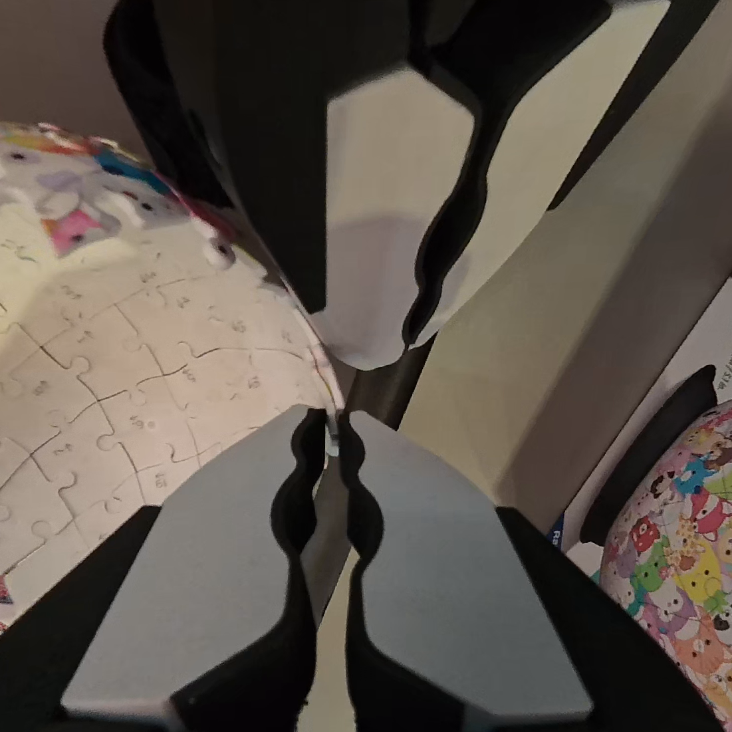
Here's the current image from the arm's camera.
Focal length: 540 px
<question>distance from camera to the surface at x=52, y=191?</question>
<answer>about 4.0 inches</answer>
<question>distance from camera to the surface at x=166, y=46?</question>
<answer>about 2.7 inches</answer>
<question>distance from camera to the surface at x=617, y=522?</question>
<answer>about 8.1 inches</answer>
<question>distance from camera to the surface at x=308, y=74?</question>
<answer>about 2.6 inches</answer>
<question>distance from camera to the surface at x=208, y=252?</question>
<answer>about 4.4 inches</answer>
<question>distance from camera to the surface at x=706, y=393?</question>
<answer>about 7.3 inches</answer>
